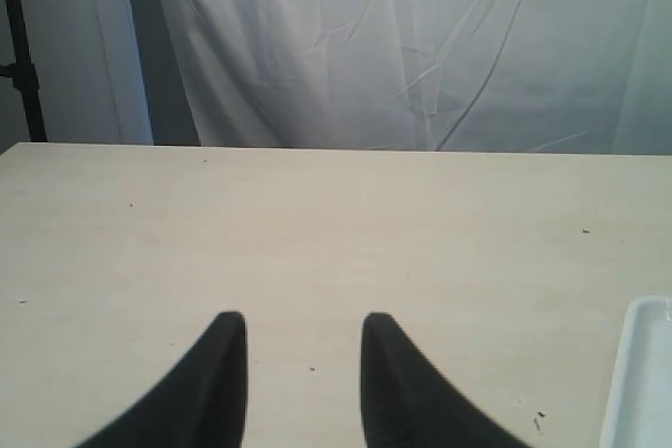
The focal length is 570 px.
Question: Vertical misalignment, gripper frame, to the tray at 637,427: how much and which way?
(A) 15.9 cm up (B) 15.9 cm down
Answer: (B)

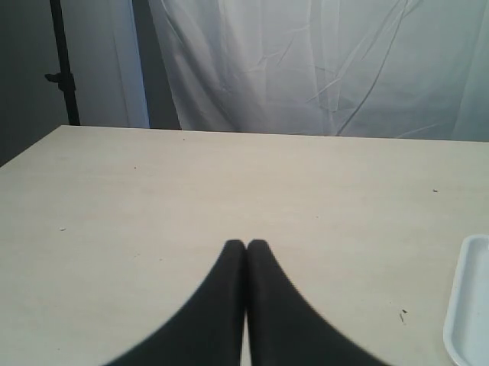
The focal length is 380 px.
Question: Vertical misalignment, gripper frame, to the tray at 466,329: how much and which way?
(A) 16.3 cm up (B) 16.3 cm down
Answer: (B)

